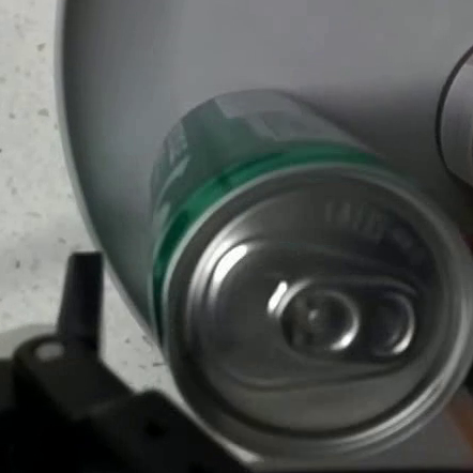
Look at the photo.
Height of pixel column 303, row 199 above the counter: 10 centimetres
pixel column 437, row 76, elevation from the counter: 0 centimetres
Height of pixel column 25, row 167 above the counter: 0 centimetres
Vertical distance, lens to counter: 23 centimetres
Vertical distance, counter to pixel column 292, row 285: 10 centimetres
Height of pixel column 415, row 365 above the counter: 10 centimetres
